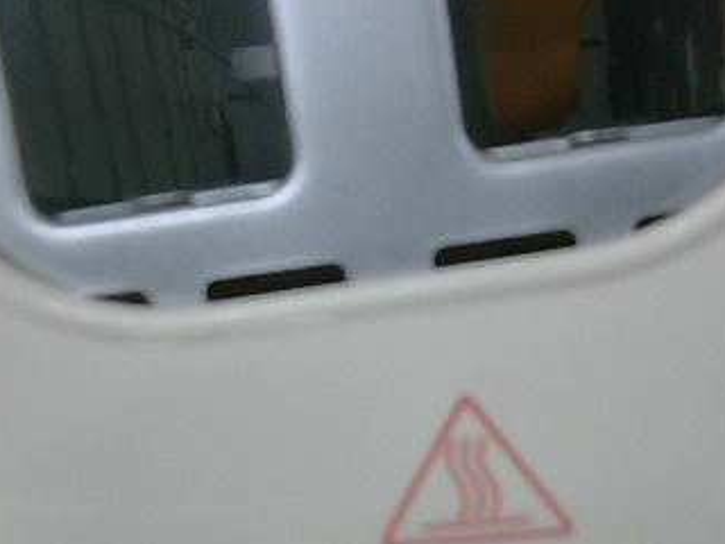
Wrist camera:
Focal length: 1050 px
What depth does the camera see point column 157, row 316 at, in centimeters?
10.0 cm
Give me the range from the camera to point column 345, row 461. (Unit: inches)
3.8 in
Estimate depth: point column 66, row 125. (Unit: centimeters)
11.9 cm
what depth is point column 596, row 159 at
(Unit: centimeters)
9.8 cm
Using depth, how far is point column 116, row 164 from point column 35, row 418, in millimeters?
41 mm
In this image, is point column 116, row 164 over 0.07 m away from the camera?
yes
